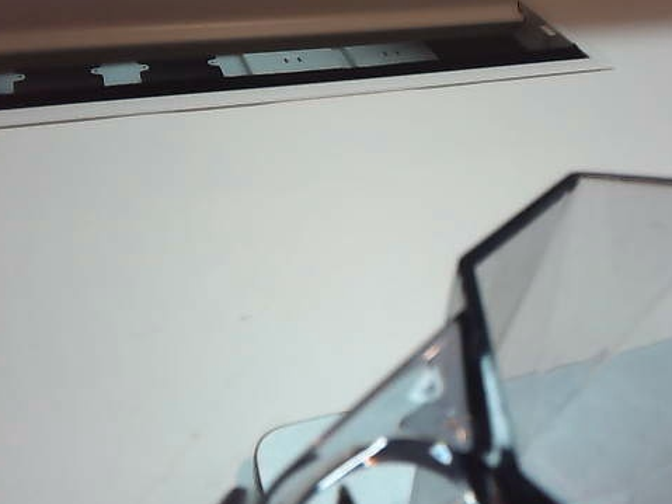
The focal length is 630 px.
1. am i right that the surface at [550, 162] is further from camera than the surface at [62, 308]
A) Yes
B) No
A)
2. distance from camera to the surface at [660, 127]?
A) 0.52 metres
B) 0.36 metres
B)
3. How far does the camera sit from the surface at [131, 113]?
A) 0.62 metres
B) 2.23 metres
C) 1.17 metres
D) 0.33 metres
D)
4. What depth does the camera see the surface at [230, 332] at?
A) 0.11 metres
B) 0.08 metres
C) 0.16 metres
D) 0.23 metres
D)
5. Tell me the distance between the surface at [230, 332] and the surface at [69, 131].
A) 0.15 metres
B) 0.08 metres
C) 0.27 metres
A)
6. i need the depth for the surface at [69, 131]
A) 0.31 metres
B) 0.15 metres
A)
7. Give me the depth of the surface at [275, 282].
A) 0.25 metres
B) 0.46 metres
A)
